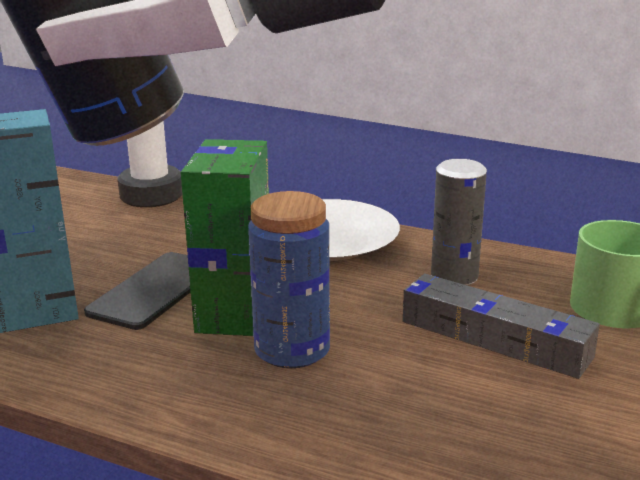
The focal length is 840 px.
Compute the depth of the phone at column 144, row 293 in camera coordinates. about 0.900 meters
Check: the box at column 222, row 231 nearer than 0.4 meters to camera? no
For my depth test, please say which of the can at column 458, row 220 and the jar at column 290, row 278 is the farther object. the can
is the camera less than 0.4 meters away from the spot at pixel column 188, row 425 no
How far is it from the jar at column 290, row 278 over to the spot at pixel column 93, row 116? about 0.334 meters
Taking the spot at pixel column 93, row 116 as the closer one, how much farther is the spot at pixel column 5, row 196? about 0.363 meters
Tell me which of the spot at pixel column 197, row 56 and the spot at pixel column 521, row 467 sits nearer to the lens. the spot at pixel column 521, row 467
